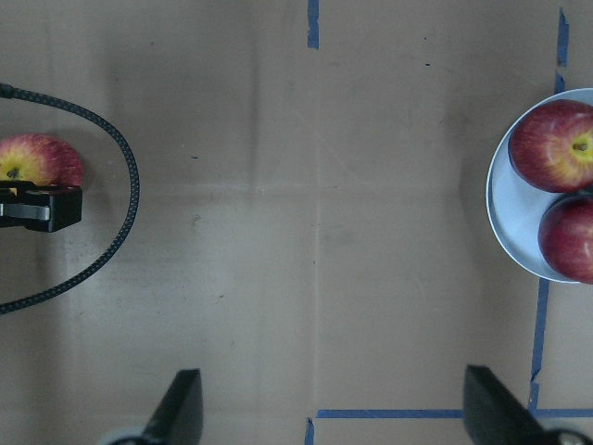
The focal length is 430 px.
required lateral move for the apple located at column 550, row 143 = right
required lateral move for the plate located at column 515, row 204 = right
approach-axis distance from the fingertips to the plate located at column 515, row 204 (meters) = 0.262
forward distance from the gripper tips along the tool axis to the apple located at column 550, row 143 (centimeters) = 19.8
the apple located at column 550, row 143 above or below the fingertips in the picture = above
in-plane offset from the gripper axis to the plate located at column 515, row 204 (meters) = right by 0.195, up by 0.050
